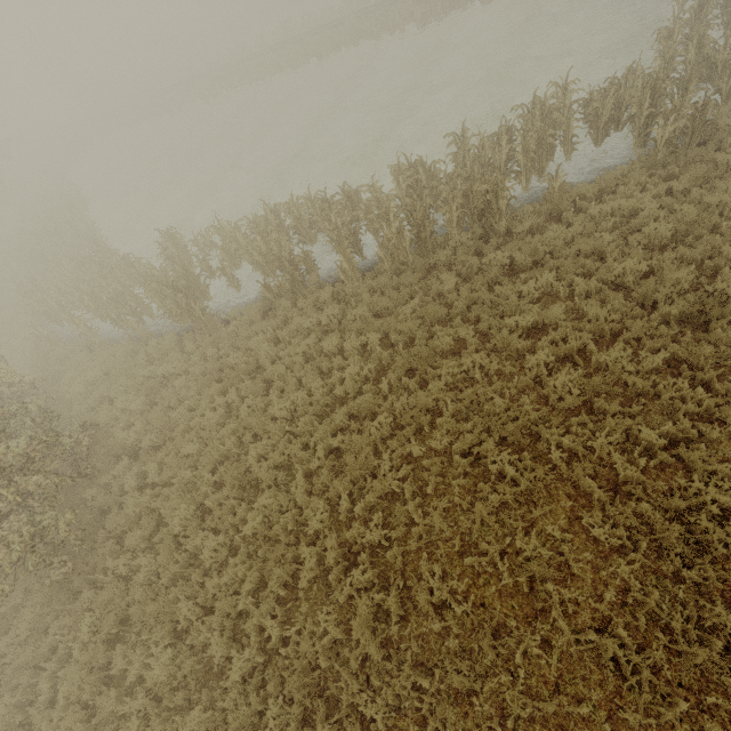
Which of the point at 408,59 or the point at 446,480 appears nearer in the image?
the point at 446,480

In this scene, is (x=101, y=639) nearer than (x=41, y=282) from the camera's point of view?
Yes

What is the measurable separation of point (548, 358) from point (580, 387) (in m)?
0.97

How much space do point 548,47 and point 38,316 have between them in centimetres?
2665

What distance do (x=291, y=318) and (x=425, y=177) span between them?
6.09m

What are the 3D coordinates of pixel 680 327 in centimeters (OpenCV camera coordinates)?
(633, -77, 735)

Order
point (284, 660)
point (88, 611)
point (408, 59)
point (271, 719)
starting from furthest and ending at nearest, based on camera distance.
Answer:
point (408, 59), point (88, 611), point (284, 660), point (271, 719)

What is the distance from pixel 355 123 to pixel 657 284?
61.7ft

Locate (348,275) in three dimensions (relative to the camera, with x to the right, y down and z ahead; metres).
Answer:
(-0.48, -2.59, 10.54)

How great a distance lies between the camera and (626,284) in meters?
8.10

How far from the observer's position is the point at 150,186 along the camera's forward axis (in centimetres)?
2684

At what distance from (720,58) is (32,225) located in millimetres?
34771

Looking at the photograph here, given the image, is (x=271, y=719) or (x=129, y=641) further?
(x=129, y=641)

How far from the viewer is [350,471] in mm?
7492

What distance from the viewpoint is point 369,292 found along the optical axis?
10836mm

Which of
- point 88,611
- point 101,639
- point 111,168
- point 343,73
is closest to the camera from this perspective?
point 101,639

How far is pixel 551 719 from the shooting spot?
4.95 meters

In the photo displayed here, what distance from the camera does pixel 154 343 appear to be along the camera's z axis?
1253cm

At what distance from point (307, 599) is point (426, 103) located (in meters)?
22.0

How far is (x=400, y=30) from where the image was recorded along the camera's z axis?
2497 centimetres

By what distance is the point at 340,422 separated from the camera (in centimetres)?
864

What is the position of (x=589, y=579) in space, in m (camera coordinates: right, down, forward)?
(3.45, 3.30, 5.62)

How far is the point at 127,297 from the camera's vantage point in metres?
13.8
